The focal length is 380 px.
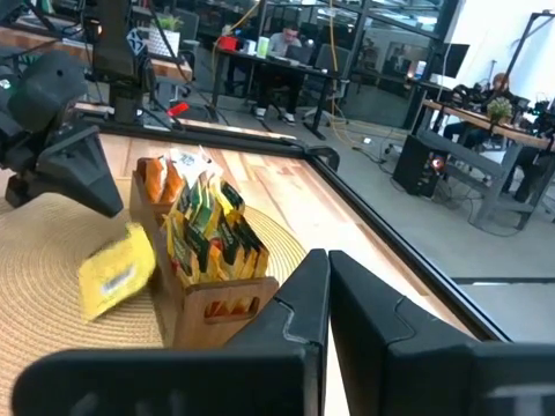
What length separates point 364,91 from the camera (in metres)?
5.101

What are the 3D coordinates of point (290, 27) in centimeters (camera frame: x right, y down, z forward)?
(16.4, -214.3, 442.1)

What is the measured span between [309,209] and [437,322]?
0.518 m

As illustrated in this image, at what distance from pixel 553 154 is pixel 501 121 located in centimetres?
53.3

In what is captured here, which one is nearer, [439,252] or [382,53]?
[439,252]

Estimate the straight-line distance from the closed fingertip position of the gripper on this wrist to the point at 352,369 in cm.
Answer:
3.3

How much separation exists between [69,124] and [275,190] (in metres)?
0.339

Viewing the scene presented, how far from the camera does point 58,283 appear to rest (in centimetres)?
32.2

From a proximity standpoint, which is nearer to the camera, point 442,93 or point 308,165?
point 308,165

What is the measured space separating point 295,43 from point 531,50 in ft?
8.169

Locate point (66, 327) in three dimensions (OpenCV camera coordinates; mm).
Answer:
(-154, 88, 283)

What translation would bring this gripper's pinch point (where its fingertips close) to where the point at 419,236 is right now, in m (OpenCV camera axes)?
(1.028, 0.191, 2.602)

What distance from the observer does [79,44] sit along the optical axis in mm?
1429

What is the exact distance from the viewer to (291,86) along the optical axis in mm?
4544

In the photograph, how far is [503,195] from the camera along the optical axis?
3.302m

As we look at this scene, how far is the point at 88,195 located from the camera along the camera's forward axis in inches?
13.93

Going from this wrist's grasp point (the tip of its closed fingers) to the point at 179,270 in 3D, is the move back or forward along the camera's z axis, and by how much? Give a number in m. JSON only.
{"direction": "forward", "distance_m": 0.161}

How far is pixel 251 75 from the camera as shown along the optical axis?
14.361ft

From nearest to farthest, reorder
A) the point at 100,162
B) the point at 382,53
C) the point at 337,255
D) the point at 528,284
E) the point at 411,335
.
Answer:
the point at 411,335
the point at 337,255
the point at 100,162
the point at 528,284
the point at 382,53

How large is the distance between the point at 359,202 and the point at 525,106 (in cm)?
334.8

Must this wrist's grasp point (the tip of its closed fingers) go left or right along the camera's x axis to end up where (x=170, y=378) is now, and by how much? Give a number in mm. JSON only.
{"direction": "left", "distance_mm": 26}

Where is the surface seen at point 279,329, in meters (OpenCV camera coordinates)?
(0.000, 0.020, 0.062)

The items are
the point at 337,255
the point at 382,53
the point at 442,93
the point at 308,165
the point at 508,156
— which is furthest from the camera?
the point at 382,53

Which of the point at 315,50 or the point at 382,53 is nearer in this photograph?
the point at 315,50

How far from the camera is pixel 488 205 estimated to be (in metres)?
3.061

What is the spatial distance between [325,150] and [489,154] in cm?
310.5

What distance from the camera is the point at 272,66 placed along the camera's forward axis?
170.02 inches
